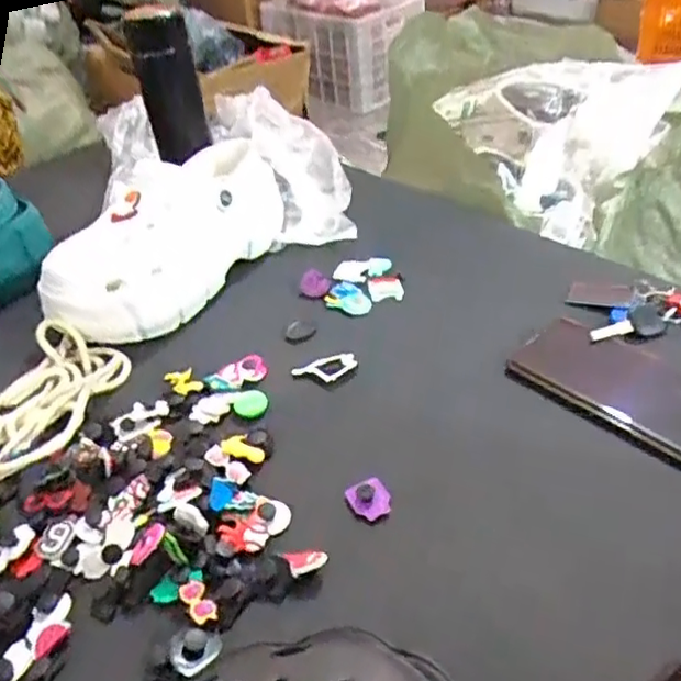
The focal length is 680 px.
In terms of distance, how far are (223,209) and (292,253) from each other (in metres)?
0.09

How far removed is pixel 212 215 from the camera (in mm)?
602

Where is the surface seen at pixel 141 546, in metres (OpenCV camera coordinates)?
(-0.114, 0.118, 0.390)

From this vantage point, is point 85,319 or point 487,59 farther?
point 487,59

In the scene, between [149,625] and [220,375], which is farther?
[220,375]

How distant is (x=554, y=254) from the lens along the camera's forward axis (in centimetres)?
64.2

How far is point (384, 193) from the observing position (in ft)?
2.28

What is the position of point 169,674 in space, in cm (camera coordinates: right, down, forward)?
(-8.6, 16.9, 34.6)

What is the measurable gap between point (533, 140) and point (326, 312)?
32.2cm

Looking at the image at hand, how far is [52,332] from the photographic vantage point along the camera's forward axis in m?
0.58

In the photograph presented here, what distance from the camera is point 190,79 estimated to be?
0.71 metres

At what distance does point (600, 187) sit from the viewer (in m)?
0.72

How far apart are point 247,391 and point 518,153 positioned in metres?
0.42

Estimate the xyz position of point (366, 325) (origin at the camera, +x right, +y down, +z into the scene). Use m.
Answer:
(0.022, -0.012, 0.572)

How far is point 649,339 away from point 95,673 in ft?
1.40

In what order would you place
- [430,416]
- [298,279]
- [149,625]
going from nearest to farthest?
[149,625]
[430,416]
[298,279]

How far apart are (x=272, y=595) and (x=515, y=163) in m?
0.54

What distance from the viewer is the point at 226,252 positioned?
2.091 ft

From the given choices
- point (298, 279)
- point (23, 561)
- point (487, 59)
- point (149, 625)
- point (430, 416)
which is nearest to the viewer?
point (149, 625)

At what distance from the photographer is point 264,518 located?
0.41 metres

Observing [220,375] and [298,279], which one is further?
[298,279]

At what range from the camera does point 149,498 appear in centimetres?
44.2

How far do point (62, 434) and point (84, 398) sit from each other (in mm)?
32
